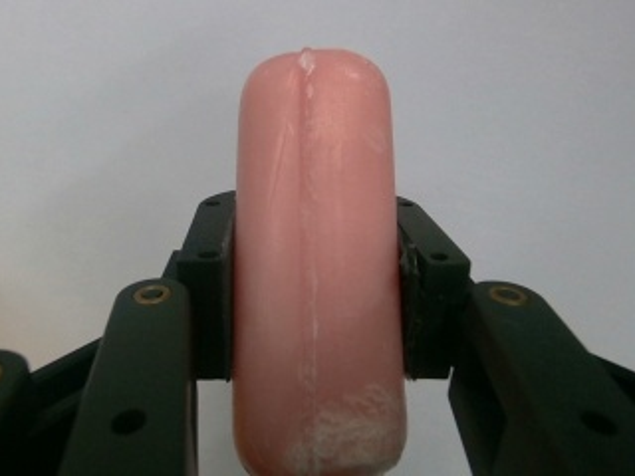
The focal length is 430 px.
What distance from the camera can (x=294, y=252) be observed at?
78 mm

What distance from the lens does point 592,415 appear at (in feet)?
0.178

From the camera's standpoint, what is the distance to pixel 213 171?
7.89 inches

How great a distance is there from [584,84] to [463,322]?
0.712 feet

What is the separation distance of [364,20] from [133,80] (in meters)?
0.125

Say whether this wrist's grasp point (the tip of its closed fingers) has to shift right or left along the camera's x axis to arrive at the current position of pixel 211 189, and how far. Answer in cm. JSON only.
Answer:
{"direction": "left", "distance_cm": 4.5}

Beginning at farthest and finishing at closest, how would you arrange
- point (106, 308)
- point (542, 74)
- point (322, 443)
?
point (542, 74), point (106, 308), point (322, 443)

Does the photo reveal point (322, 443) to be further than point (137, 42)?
No

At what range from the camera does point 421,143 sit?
0.216 meters

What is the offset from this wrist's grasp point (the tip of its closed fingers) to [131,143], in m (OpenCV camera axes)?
(-0.084, -0.041, 0.091)

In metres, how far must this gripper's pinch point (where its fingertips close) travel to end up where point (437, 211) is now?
0.118

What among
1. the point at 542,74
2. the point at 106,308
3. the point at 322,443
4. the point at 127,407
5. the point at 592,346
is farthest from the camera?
the point at 542,74

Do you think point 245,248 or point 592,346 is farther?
point 592,346

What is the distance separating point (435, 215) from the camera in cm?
20.7

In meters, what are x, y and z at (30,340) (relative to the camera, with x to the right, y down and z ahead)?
(-0.121, 0.043, 0.170)

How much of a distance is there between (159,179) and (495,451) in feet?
0.569

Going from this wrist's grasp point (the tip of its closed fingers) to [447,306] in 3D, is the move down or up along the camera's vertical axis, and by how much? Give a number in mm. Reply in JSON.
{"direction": "down", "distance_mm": 17}

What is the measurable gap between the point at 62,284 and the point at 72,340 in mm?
25

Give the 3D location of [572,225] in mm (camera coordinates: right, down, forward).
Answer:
(120, -6, 215)

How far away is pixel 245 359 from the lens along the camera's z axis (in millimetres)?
79

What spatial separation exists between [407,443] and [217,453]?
0.078 metres

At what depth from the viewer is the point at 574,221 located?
216 millimetres

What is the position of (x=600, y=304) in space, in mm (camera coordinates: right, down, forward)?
(127, 30, 207)

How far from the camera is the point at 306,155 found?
3.14 inches

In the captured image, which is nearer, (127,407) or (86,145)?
(127,407)

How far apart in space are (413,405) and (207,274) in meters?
0.139

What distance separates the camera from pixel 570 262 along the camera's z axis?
0.210m
